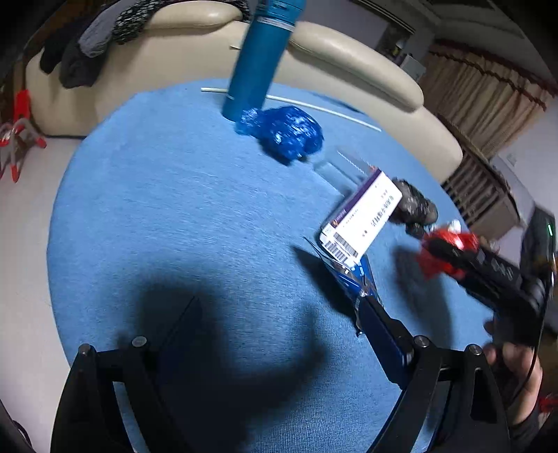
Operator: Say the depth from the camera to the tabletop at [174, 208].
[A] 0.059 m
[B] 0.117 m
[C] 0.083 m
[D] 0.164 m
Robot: D
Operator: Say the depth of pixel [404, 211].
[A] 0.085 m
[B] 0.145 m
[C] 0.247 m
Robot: C
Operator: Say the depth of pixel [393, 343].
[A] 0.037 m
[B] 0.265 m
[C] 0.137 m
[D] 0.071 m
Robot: D
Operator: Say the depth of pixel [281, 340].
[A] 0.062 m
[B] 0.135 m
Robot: B
